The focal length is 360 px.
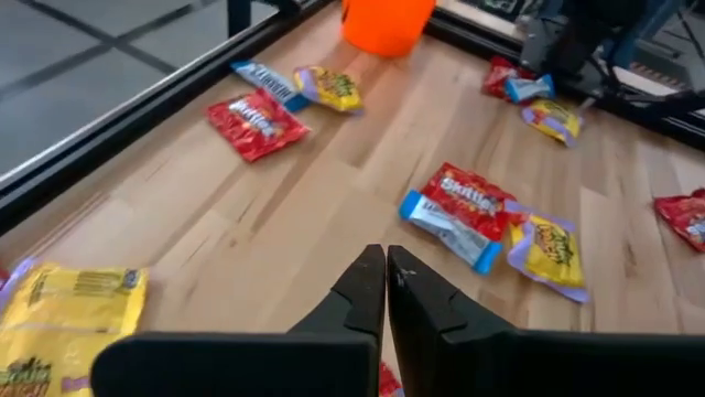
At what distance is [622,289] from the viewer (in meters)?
0.322

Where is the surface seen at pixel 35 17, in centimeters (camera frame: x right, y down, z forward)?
(-158.0, -91.2, 175.4)

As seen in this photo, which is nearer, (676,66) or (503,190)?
(503,190)

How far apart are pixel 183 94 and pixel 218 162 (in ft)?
0.292

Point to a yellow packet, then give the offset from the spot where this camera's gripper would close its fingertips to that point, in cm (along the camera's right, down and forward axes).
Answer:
[65, 314], offset (-17.8, 4.7, 9.5)

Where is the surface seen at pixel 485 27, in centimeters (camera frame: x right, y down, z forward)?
(21.5, -28.7, 58.4)

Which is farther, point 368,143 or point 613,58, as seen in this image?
point 613,58

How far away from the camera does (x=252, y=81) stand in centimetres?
38.2

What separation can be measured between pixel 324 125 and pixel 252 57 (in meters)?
0.135

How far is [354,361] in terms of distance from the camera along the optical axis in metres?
0.034

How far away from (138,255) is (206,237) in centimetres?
4.6

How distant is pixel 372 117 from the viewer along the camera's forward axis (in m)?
0.402

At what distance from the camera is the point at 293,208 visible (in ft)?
0.992

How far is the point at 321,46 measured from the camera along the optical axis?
47.0 centimetres

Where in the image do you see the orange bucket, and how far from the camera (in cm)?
[386,22], 45.7 cm

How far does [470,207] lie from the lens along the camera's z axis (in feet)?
1.090

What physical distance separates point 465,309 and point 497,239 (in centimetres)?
27.4

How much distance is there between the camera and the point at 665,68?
2917mm

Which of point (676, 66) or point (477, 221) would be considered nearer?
point (477, 221)
